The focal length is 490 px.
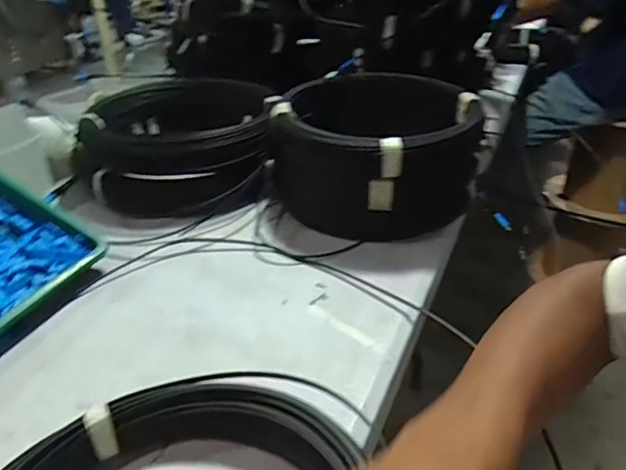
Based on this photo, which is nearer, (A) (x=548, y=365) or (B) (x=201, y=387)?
(A) (x=548, y=365)

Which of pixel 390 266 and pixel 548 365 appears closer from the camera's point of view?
pixel 548 365

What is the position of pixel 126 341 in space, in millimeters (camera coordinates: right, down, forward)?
(-179, 102, 468)

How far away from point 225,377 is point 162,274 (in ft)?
0.703

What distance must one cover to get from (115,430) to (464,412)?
24.4 centimetres

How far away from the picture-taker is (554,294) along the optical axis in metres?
0.347

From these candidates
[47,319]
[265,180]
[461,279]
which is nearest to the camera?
[47,319]

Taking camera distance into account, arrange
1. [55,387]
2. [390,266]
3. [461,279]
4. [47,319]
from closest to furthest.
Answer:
[55,387]
[47,319]
[390,266]
[461,279]

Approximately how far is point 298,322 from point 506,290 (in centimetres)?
131.8

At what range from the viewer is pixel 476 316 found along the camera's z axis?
1612 millimetres

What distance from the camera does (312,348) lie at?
449 mm

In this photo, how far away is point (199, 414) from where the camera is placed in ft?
1.165

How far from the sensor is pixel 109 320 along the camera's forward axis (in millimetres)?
486

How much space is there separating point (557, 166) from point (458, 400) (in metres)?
2.361

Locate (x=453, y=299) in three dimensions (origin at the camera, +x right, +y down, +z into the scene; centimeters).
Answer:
(44.9, 20.5, 157.2)

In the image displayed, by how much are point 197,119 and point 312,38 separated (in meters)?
0.243

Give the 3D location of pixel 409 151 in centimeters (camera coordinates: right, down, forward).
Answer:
(10.4, -9.0, 53.5)

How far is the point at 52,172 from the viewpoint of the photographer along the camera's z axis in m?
0.724

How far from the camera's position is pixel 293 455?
340 mm

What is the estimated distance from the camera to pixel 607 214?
1475 mm

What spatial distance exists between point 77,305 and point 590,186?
153.0cm

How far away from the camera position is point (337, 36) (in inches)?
32.23

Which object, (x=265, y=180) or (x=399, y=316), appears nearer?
(x=399, y=316)
